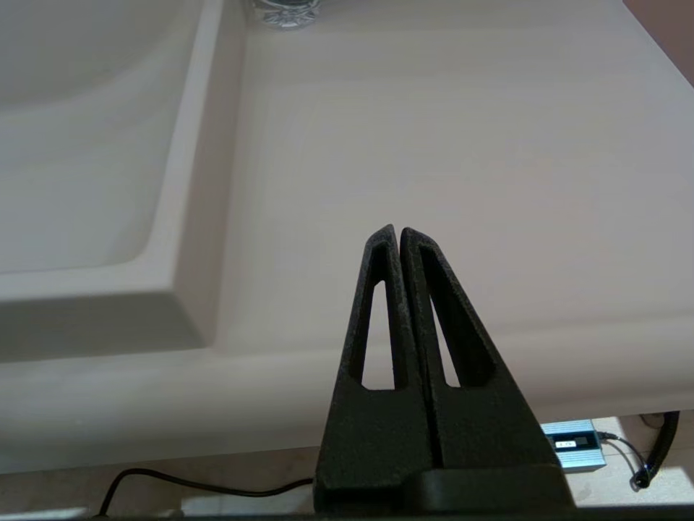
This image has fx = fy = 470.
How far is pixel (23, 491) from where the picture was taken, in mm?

about 928 millimetres

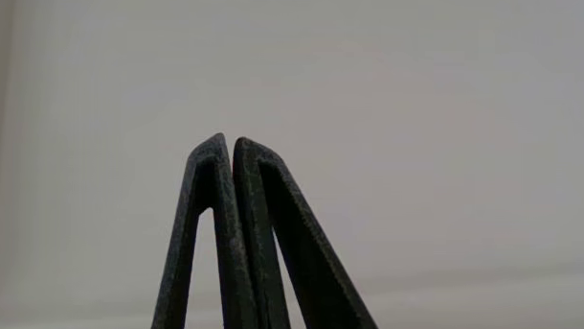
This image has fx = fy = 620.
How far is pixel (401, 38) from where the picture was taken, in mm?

about 350 millimetres

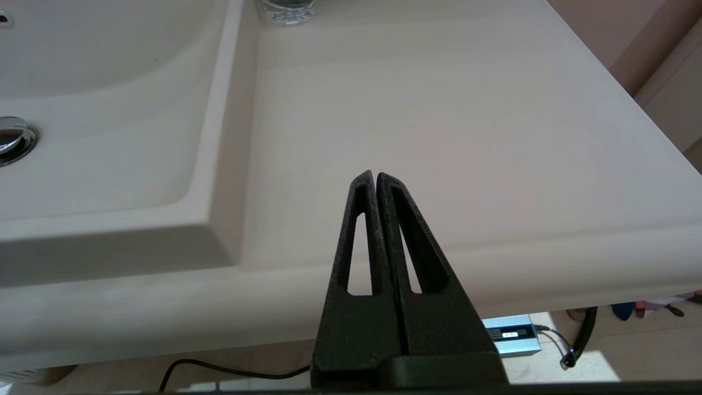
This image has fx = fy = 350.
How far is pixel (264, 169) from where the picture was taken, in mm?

about 298 millimetres

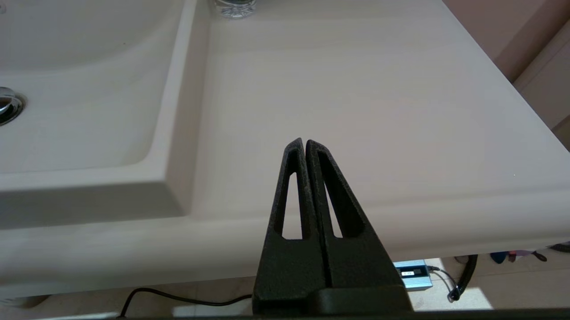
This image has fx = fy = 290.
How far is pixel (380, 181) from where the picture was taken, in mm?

about 263 millimetres

